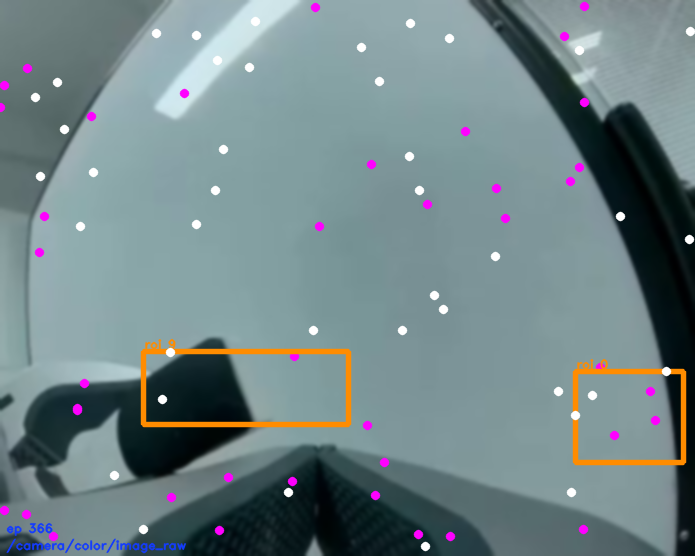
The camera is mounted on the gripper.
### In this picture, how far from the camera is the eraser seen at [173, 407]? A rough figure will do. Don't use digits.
six inches

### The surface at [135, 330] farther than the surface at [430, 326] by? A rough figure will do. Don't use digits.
five inches

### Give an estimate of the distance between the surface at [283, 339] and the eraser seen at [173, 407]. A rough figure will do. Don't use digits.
three inches

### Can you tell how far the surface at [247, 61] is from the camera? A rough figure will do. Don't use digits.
ten inches

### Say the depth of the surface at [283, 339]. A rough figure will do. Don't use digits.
eight inches

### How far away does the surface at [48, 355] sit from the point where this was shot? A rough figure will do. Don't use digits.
twenty inches

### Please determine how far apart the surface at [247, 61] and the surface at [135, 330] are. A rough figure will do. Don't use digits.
twelve inches

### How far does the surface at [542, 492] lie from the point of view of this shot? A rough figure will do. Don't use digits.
five inches

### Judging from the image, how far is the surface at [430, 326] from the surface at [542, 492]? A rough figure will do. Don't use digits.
four inches

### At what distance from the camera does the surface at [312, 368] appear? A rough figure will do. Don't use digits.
eight inches

